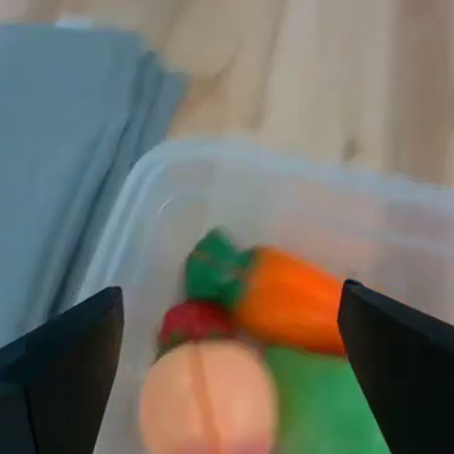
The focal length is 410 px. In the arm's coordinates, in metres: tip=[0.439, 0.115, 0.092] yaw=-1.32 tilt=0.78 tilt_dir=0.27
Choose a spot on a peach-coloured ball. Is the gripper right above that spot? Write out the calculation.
Peach-coloured ball: at (207, 402)
Where the gripper would land: (220, 337)
Gap right in the picture ≈ -0.006 m
Gap up in the picture ≈ -0.023 m
Picture right, in the arm's axes = (cos(yaw), sin(yaw)) = (cos(-1.32), sin(-1.32)) = (0.248, -0.969)
Picture up, in the arm's axes = (-sin(yaw), cos(yaw)) = (0.969, 0.248)
Move = gap right × picture right + gap up × picture up = -0.006 × (0.248, -0.969) + (-0.023) × (0.969, 0.248) = (-0.024, 0.000) m
Goal = tip + move = (0.439, 0.115) + (-0.024, 0.000) = (0.415, 0.115) m
Length of the move = √((-0.024)² + 0.000²) = 0.024 m
Lined up (within 0.02 m)? 0.024 ≥ 0.02, so no
